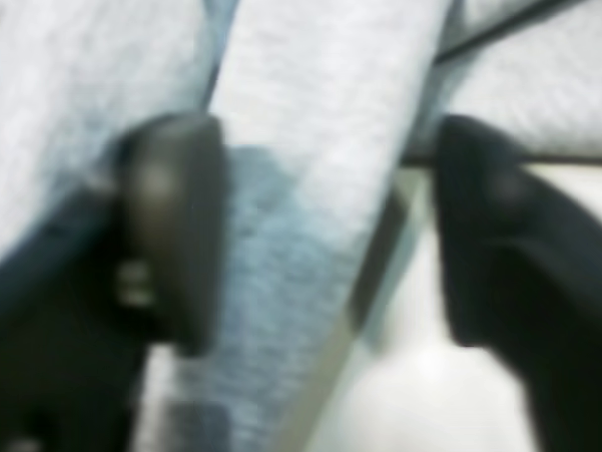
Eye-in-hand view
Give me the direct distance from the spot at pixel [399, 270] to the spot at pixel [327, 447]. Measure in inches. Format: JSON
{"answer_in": 1.7}

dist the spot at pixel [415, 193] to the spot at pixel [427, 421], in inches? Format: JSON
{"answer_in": 2.0}

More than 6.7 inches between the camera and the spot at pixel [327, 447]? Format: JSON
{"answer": false}

